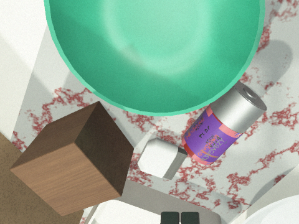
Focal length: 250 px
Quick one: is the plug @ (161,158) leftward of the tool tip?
yes

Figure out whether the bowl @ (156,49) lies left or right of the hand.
left

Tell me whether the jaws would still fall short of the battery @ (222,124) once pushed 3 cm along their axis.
yes

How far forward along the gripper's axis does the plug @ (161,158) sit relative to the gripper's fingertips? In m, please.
0.083

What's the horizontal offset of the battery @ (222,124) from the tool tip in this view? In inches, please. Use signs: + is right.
1.1

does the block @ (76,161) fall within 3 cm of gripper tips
no

